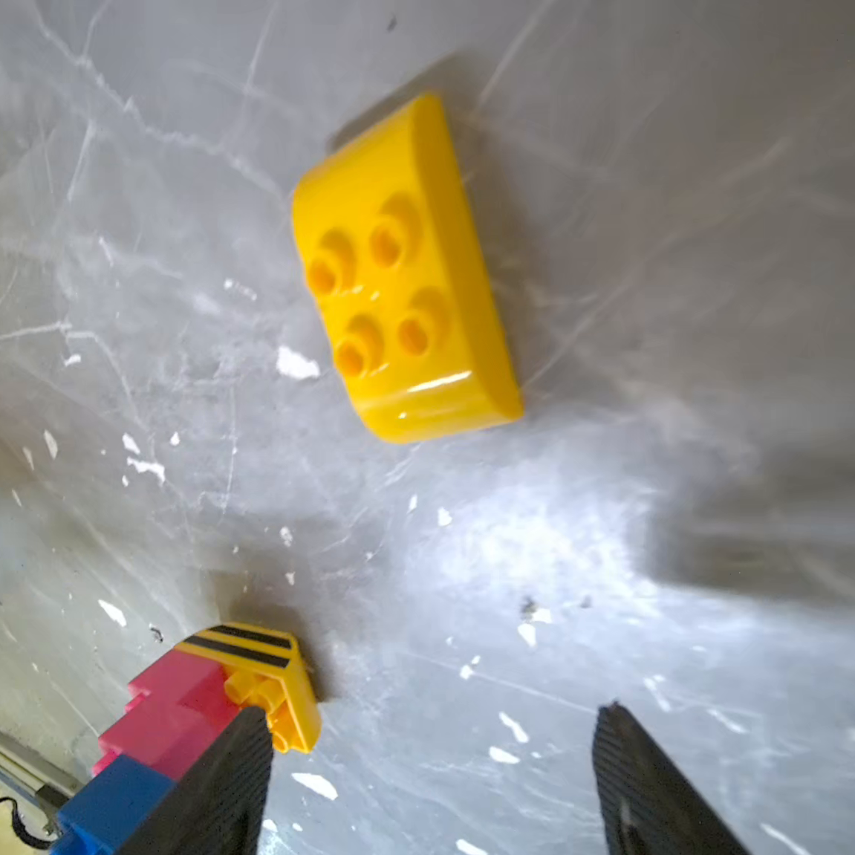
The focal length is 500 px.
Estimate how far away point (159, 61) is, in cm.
13.4
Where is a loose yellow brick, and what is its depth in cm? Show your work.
Position in the image: (408, 270)
Endpoints: (315, 300), (482, 254)
Size in pixels = √((482 − 315)² + (300 − 254)²) = 173 px
Physical size ≈ 3.7 cm
Depth = focal length × physical size ÷ size in pixels = 500 × 3.7 ÷ 173 = 10.7 cm
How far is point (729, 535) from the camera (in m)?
0.105
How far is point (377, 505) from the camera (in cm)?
15.0
